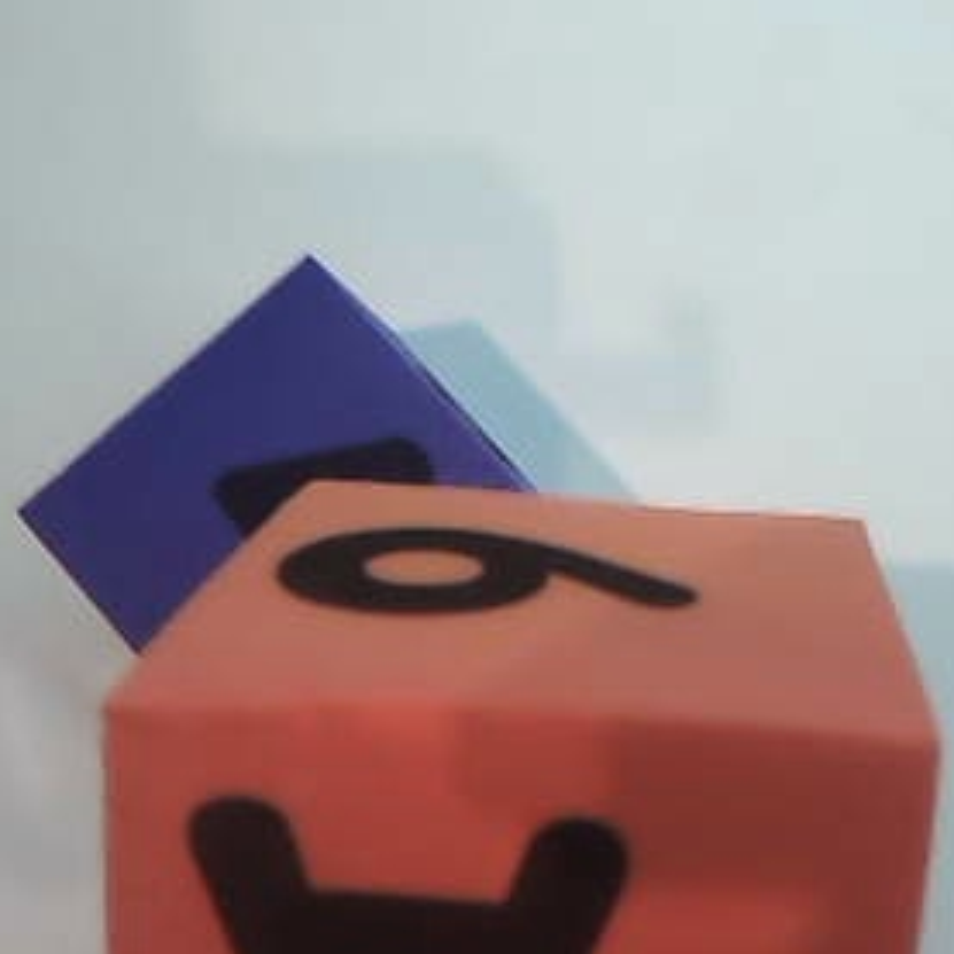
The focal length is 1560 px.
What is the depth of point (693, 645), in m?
0.104
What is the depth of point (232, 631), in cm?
10.3
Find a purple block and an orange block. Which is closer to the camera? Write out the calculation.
Purple block: at (308, 387), depth ≈ 20.1 cm
Orange block: at (521, 800), depth ≈ 9.1 cm
Comparison: 9.1 < 20.1
Closer: orange block
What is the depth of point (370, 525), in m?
0.127
